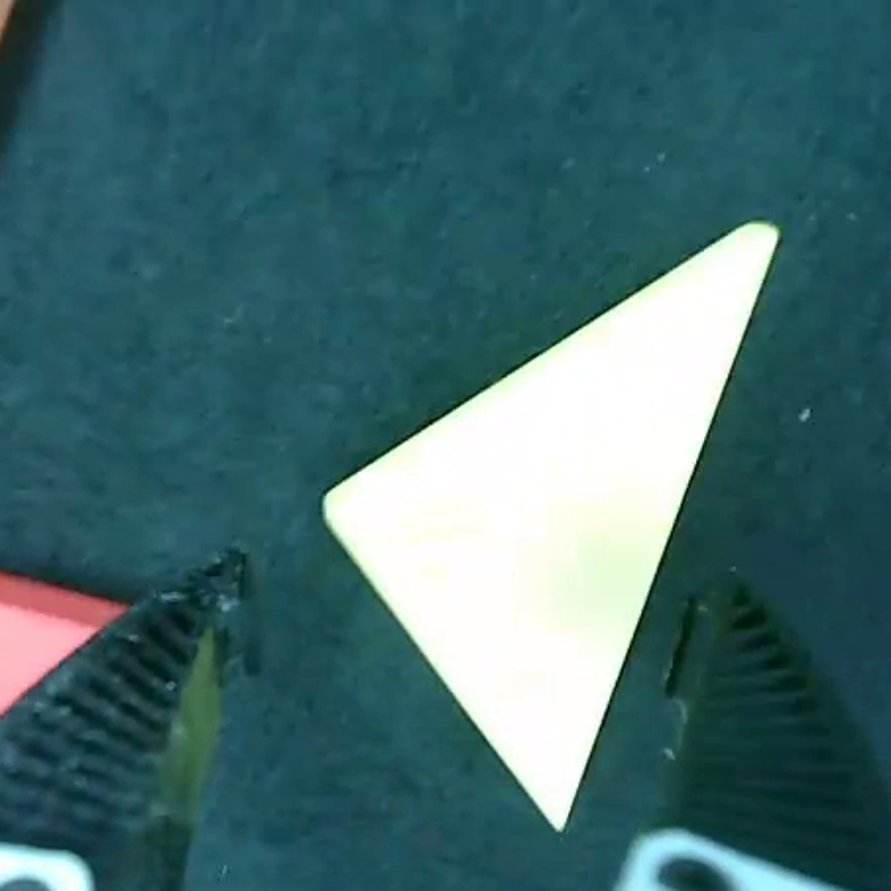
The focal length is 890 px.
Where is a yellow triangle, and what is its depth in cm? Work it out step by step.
Pixel: (563, 453)
Edges: (414, 436), (670, 530)
Apparent size = √((670 - 414)² + (530 - 436)²) = 273 px
True size ≈ 4.1 cm
Distance from the camera = focal length × true size / apparent size = 890 × 4.1 / 273 = 13.4 cm
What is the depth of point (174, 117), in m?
0.11
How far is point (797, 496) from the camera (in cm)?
13.1
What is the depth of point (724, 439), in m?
0.13
